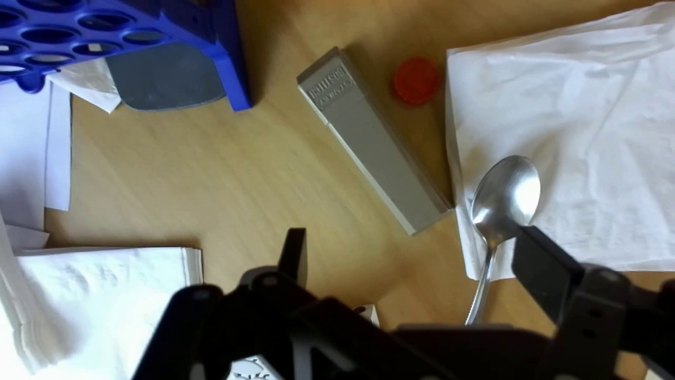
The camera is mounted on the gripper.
<question>Would the grey stapler go between two walls 5.2 centimeters apart?</question>
<answer>yep</answer>
<question>Quick one: depth of the metal spoon?</question>
<answer>around 25.1 centimeters</answer>
<question>how long is the grey stapler actually, not in the image</question>
<answer>around 12.4 centimeters</answer>
<question>Grasp planning: width of the red disc?</question>
<answer>around 3.4 centimeters</answer>
<question>What is the depth value of the grey stapler?</question>
<answer>around 23.7 centimeters</answer>
